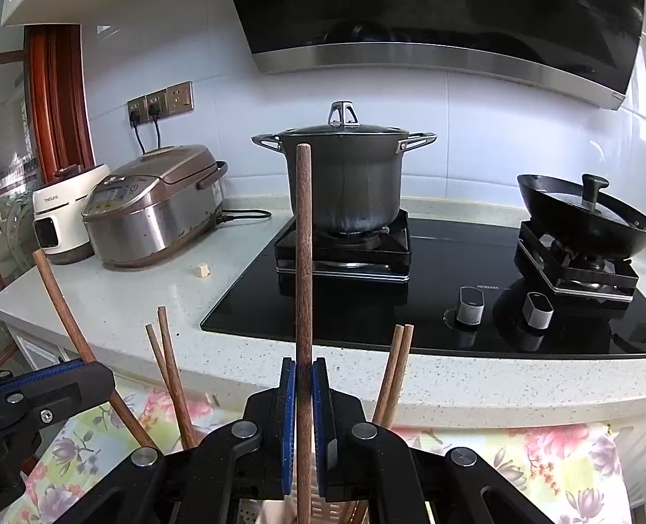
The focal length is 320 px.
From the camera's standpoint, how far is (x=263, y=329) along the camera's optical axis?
0.388 metres

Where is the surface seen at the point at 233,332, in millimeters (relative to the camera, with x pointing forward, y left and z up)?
(384, 113, -89)

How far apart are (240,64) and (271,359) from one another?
75.7cm

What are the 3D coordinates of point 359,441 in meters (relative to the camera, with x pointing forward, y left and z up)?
(0.072, -0.010, -0.046)

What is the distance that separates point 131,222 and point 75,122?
73.8 centimetres

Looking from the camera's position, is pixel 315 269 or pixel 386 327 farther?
pixel 315 269

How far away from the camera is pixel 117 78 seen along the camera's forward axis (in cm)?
76.5

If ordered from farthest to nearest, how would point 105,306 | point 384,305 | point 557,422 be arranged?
1. point 105,306
2. point 384,305
3. point 557,422

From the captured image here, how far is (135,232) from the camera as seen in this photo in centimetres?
53.0

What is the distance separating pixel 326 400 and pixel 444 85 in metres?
0.785

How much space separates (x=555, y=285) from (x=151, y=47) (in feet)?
3.842

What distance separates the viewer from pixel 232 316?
16.22 inches

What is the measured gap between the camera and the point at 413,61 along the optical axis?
56.9cm

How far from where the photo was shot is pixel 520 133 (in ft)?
2.119

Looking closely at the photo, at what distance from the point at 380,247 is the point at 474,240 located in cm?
27.9

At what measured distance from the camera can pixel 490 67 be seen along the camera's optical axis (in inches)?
20.75

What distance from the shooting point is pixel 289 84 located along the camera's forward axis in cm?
71.8

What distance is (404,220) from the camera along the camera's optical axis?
22.35 inches

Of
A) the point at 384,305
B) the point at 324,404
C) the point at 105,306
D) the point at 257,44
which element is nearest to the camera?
the point at 324,404

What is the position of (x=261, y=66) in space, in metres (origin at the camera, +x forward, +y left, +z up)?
(0.626, 0.132, 0.457)

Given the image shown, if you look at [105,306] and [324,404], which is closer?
[324,404]

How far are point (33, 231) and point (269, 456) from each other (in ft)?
4.967

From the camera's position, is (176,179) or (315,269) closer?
(315,269)
